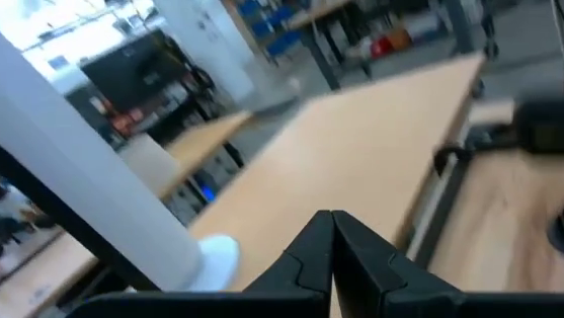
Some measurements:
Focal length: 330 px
Q: Point (x=428, y=113) is how far from the camera?
Options: 2.7 ft | 3.9 ft | 1.8 ft
A: 2.7 ft
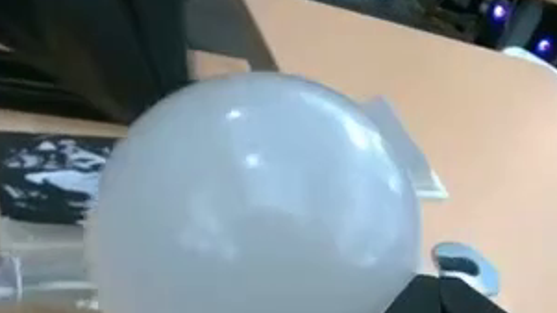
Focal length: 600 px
Q: Point (x=282, y=180) is how far from the camera?
Options: 0.7 ft | 2.8 ft | 0.4 ft | 1.4 ft
A: 0.4 ft
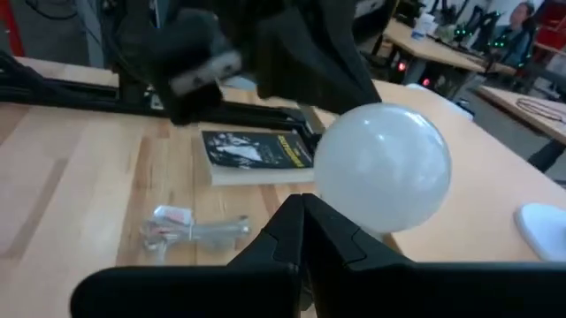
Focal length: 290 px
Q: Point (x=499, y=144) is how far from the camera?
Options: 1.1 ft | 1.9 ft | 3.2 ft | 0.7 ft
A: 3.2 ft
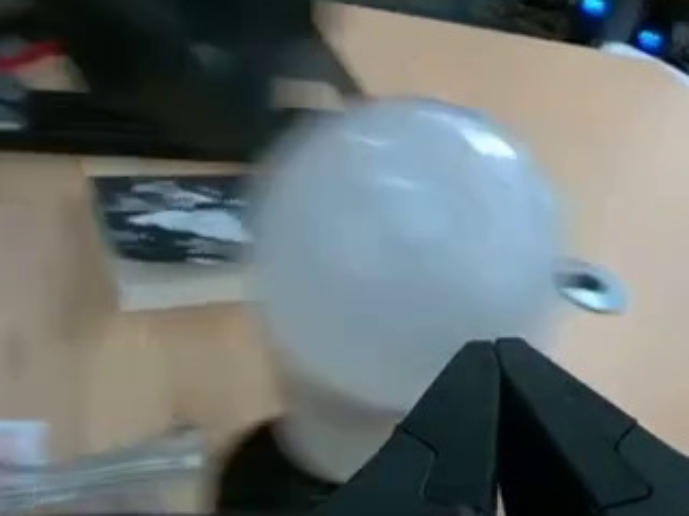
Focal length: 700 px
Q: Point (x=177, y=508) is how far from the camera?
Options: 1.8 ft | 1.2 ft
A: 1.2 ft
